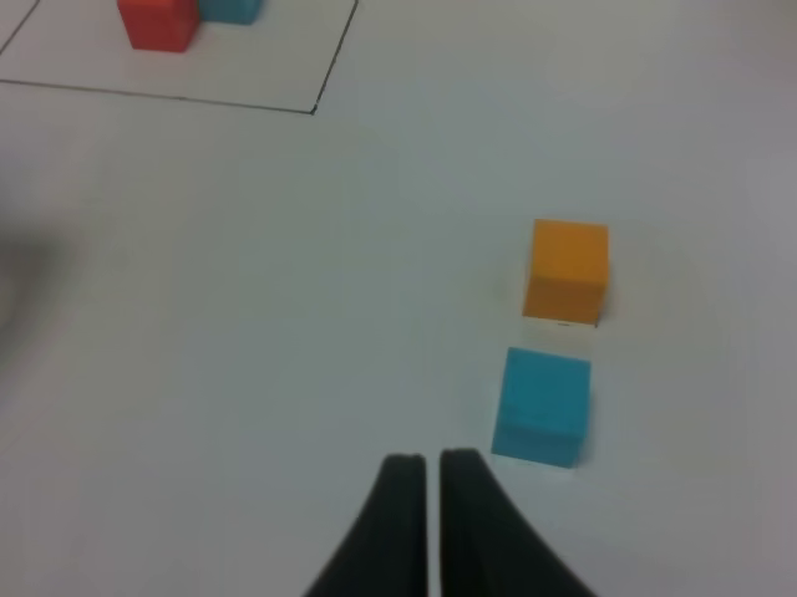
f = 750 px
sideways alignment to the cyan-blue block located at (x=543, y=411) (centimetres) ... right 6.5
